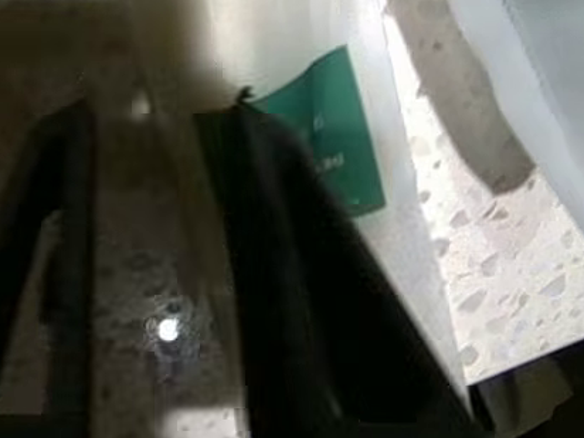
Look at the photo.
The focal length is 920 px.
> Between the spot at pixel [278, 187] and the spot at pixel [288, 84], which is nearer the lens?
It looks like the spot at pixel [278, 187] is nearer.
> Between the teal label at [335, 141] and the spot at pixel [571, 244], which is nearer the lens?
It looks like the teal label at [335, 141] is nearer.
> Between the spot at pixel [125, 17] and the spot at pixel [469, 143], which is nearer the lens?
It looks like the spot at pixel [125, 17] is nearer.
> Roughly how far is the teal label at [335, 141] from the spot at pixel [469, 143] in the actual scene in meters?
It comes to 0.029 m.
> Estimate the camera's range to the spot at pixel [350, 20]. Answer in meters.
0.145 m, roughly.
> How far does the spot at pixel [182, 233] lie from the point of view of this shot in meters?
About 0.154 m.
